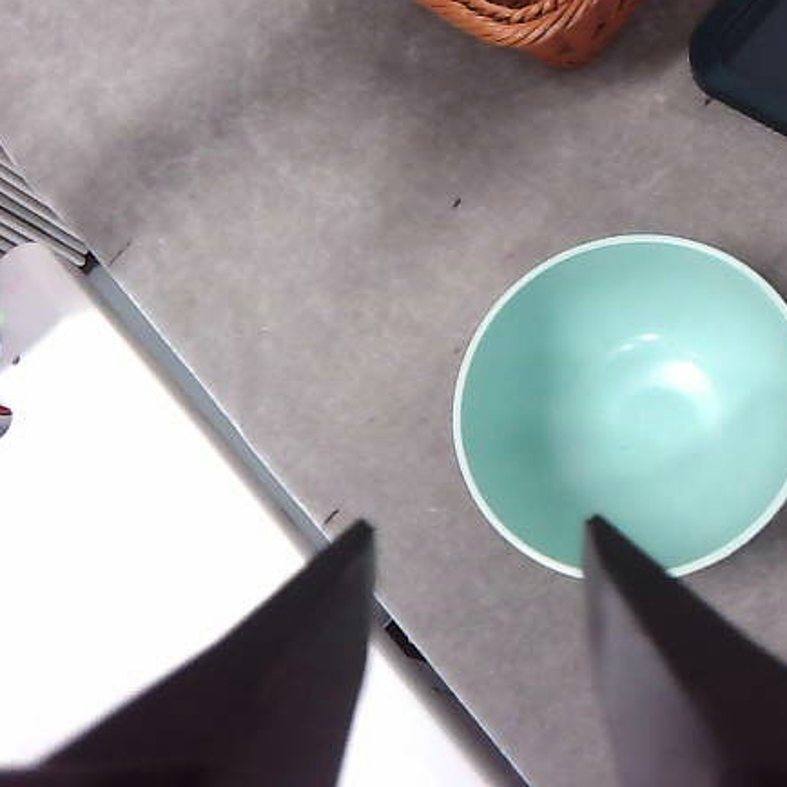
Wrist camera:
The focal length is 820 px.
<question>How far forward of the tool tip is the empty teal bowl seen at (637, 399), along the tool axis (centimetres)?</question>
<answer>19</answer>
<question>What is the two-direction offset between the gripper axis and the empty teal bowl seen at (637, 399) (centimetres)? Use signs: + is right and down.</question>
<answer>[6, 6]</answer>
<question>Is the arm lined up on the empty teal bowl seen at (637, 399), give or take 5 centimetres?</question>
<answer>no</answer>
